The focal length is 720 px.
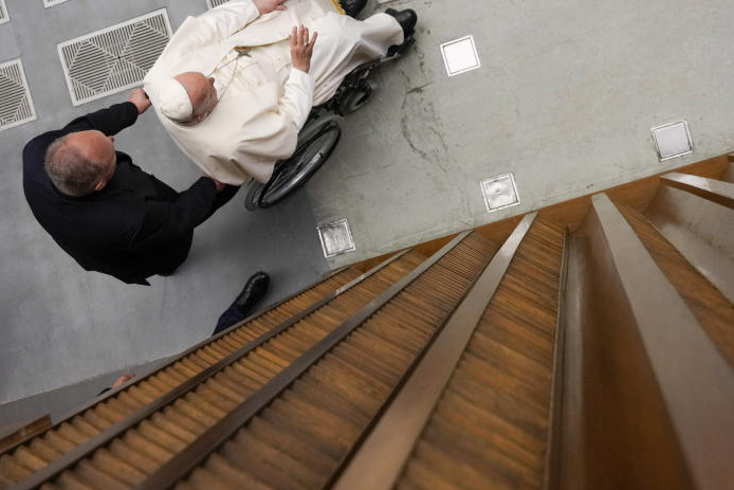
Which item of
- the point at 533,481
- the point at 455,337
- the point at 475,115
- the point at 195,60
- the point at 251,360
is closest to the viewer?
the point at 533,481

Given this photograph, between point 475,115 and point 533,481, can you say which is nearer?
point 533,481

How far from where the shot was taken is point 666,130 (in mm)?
3573

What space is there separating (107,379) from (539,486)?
3.56 meters

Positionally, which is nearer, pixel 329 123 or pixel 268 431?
pixel 268 431

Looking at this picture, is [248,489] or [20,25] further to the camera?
[20,25]

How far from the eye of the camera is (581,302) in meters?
2.00

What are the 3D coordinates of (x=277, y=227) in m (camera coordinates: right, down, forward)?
(-0.49, -0.10, 4.05)

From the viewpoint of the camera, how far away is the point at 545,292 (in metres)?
2.28

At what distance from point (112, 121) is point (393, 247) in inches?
60.0

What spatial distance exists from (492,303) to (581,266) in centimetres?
60

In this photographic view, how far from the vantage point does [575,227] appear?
3.67 meters

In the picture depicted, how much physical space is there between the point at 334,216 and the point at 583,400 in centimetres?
275

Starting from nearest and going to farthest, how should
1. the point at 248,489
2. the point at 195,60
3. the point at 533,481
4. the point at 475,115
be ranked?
the point at 533,481, the point at 248,489, the point at 195,60, the point at 475,115

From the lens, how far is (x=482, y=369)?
1.56 meters

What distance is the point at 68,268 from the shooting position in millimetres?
4236

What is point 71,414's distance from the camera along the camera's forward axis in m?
2.15

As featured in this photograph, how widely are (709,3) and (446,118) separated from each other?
1.42 meters

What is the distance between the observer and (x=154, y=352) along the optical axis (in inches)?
164

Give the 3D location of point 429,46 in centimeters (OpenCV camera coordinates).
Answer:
(34, -106, 381)

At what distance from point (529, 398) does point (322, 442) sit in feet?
1.47

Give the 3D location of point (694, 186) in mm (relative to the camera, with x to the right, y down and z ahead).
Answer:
(1214, -216, 2614)

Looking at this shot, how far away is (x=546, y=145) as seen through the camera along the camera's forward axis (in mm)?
3702
